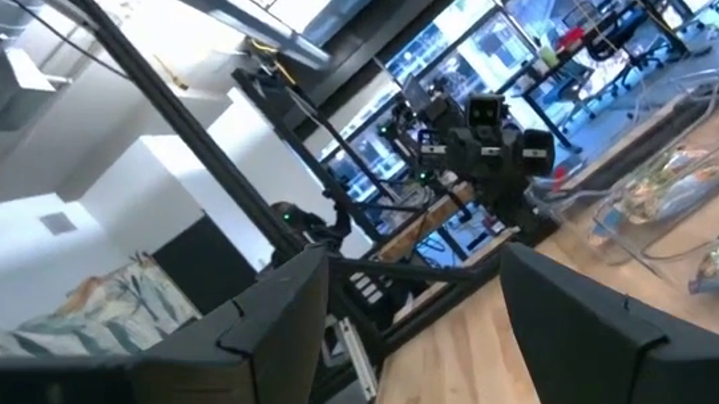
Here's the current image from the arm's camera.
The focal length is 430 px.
pixel [522, 221] observed depth: 0.7 m
pixel [657, 21] depth from viewpoint: 3.7 m
pixel [282, 1] depth from viewpoint: 3.6 m
dist pixel [118, 161] to pixel [110, 328]: 1.4 m
viewer distance to pixel [118, 161]: 3.6 m
pixel [110, 328] depth (from camera): 2.8 m
nearer to lens (pixel [667, 49] / pixel [617, 371]): pixel [617, 371]
